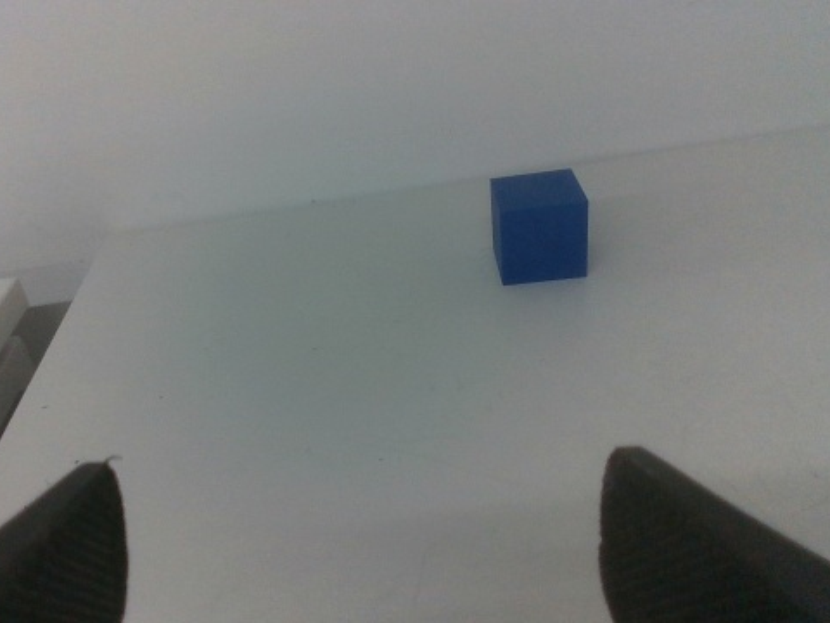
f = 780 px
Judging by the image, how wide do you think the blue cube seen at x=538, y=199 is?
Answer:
Just about 5.1 cm.
